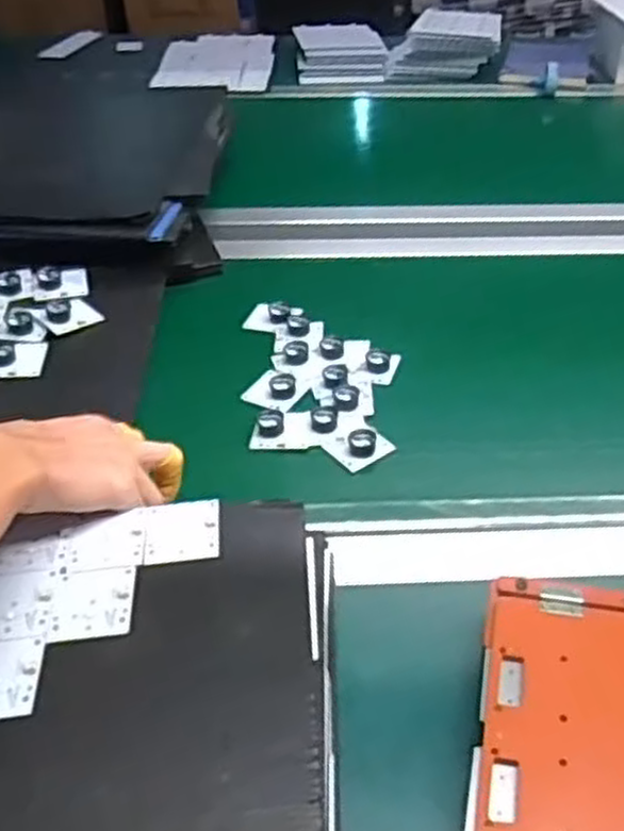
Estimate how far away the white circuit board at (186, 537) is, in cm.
51.7
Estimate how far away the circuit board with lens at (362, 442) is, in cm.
66.2
